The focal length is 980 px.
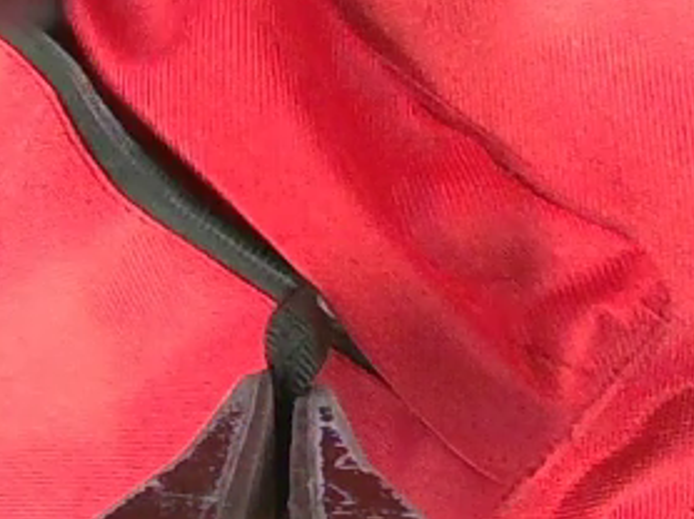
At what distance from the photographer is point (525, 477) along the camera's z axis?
193 mm

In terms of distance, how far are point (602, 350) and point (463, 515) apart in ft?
0.14

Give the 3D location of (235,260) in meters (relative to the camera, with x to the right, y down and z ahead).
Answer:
(-0.023, 0.000, 0.203)

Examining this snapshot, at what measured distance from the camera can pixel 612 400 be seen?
0.19 m

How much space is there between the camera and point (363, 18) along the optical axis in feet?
0.65

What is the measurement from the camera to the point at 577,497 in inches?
7.72

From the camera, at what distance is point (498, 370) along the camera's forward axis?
0.19 meters

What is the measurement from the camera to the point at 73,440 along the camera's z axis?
0.659 ft

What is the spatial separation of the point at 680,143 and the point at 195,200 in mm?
95

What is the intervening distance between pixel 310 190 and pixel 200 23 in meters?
0.04

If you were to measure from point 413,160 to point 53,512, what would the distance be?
10.6 centimetres

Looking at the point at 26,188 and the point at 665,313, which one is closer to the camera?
the point at 665,313

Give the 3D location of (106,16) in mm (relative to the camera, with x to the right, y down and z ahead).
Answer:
(-48, -48, 194)

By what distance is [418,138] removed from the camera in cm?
19.6

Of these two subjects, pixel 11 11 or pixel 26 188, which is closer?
pixel 11 11

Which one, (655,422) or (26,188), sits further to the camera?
(26,188)

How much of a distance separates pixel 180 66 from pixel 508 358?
0.09 meters

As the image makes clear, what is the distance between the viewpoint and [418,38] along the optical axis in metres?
0.19

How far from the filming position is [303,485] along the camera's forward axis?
0.10m

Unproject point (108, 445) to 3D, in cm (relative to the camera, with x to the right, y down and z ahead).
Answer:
(-4.9, 3.8, 19.9)

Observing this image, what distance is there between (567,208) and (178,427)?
0.09 m
